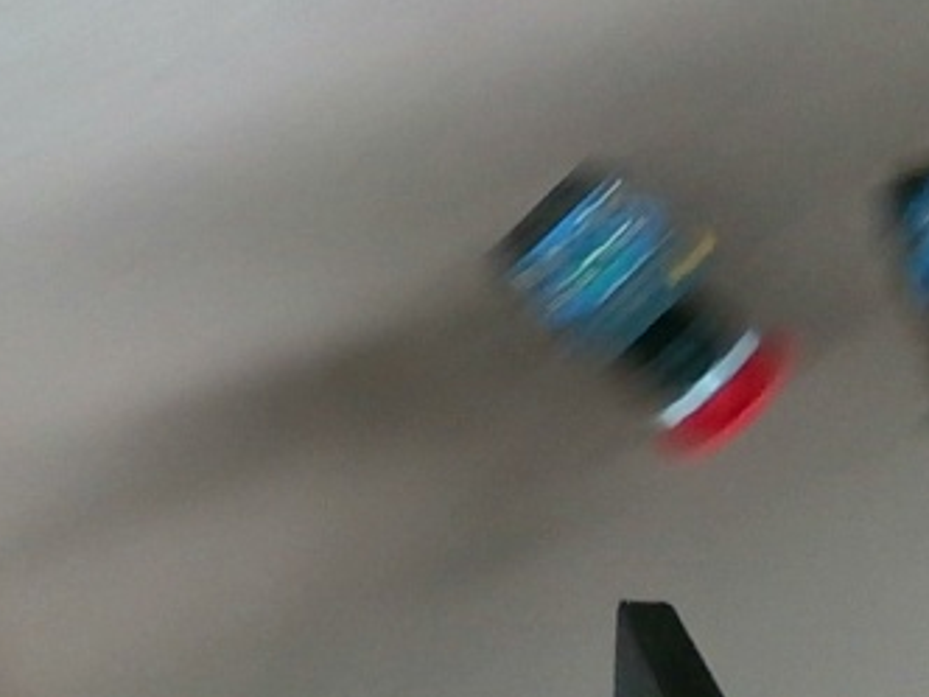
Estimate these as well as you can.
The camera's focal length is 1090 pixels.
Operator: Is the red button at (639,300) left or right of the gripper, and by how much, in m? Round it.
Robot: right: 0.08
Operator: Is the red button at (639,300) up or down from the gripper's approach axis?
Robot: up
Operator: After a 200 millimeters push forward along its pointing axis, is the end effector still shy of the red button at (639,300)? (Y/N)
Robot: N.
